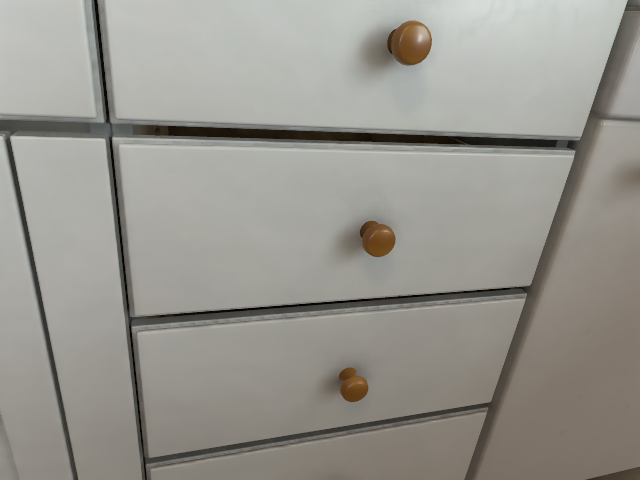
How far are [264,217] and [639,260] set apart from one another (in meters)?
0.49

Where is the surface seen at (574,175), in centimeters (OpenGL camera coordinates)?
(28.1, 7.1, -49.3)

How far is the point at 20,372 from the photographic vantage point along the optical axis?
407mm

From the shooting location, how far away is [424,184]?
1.440 ft

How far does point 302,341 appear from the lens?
0.48m

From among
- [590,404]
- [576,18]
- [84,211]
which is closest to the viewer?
[84,211]

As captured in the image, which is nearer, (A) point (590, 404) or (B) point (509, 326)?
(B) point (509, 326)

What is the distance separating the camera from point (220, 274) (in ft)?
1.38

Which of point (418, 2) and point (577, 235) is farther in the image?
point (577, 235)

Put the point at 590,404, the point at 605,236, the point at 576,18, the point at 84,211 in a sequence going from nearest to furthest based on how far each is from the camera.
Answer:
1. the point at 84,211
2. the point at 576,18
3. the point at 605,236
4. the point at 590,404

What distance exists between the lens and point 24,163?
0.34m

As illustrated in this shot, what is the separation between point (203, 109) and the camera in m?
0.35

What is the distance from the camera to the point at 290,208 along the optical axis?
41.0 centimetres

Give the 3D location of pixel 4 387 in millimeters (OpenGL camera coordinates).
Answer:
(-289, -135, -409)

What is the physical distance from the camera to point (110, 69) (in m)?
0.32

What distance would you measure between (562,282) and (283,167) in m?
0.38

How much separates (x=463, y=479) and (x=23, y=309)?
645 millimetres

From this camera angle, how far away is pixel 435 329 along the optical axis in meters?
0.53

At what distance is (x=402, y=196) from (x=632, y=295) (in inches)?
15.39

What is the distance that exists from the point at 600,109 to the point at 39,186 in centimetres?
52.6

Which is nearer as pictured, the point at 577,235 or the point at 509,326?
the point at 577,235

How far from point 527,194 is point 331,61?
0.857 ft

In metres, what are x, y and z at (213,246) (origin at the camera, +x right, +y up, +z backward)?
(-0.097, -0.006, -0.406)
